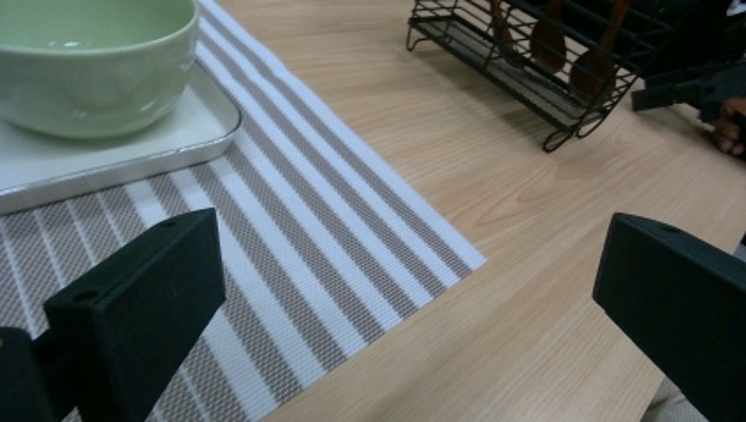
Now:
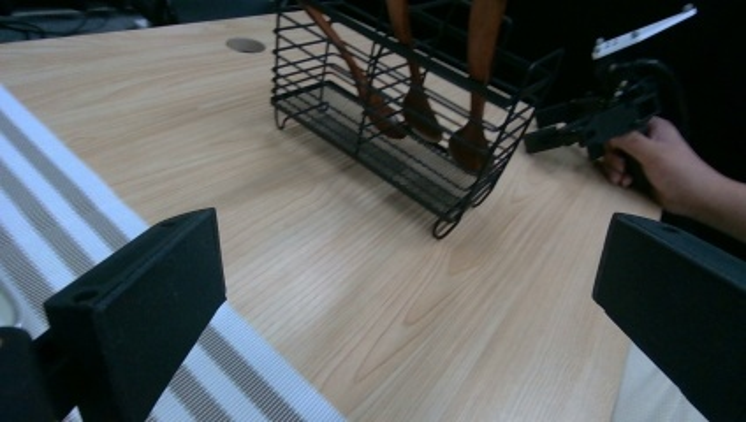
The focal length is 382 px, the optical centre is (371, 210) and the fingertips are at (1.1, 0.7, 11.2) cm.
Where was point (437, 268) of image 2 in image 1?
[546, 171]
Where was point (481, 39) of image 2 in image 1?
out of view
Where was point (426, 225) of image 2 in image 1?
[537, 141]
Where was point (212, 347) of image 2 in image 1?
[366, 175]
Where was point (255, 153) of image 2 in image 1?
[390, 63]
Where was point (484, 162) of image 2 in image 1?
[602, 88]
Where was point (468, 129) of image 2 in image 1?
[594, 54]
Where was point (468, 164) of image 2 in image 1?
[587, 88]
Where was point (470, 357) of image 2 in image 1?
[574, 236]
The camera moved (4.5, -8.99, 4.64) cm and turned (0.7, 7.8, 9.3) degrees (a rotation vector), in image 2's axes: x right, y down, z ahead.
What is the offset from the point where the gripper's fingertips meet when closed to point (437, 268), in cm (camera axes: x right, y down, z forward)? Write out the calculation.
In image 1: (546, 171)
Lens distortion: small
Without the rotation = (546, 171) rotated by (-0.7, -7.8, -9.3) degrees = (479, 155)
Parallax in y = 155 - 268 = -113 px
Pixels from centre = 155 - 210 = -55 px
Depth = (focal length * move down - pixels from centre * move ahead) / parallax = (382 * (-8.99) - (-55) * 4.64) / (-113) = (-3434.18 - (-255.2)) / (-113) = -3178.98 / (-113) = 28.1 cm
Right of the camera = (x - centre x) * depth / focal length = (437 - 371) * 28.1 / 382 = 4.9 cm
Down from the camera = (y - centre y) * depth / focal length = (268 - 210) * 28.1 / 382 = 4.3 cm
Offset = (right, down, depth) - fingertips = (4.9, 4.3, 28.1) - (1.1, 0.7, 11.2) = (3.8, 3.6, 16.9) cm
If I closed now, would that point be between the fingertips? no
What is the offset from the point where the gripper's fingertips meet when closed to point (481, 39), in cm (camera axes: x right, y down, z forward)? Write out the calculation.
In image 1: out of view, so can't triangulate
Depth by eye ~ 19.1 cm
Right of the camera = (x - centre x) * depth / focal length = (481 - 371) * 19.1 / 382 = 5.5 cm
Down from the camera = (y - centre y) * depth / focal length = (39 - 210) * 19.1 / 382 = -8.6 cm
Offset = (right, down, depth) - fingertips = (5.5, -8.6, 19.1) - (1.1, 0.7, 11.2) = (4.4, -9.3, 7.9) cm
If I closed now, would that point be between the fingertips? no
